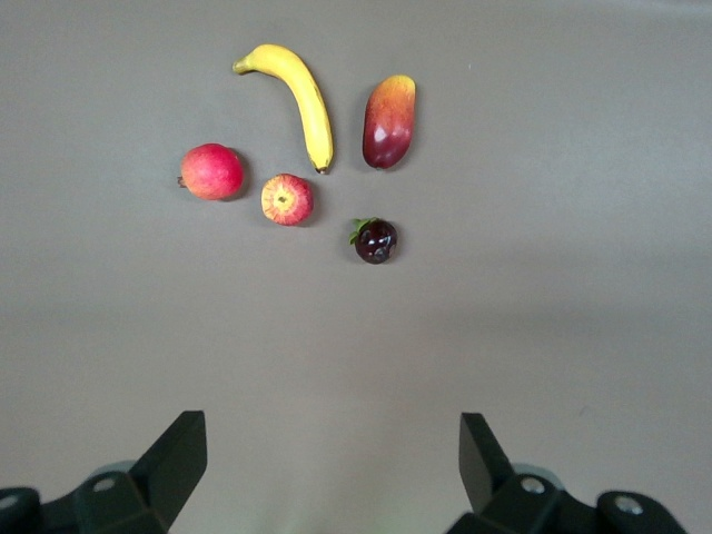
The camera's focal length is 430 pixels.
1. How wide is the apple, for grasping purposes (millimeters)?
My estimate is 65 mm.
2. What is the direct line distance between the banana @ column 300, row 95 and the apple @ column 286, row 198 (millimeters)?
138 mm or so.
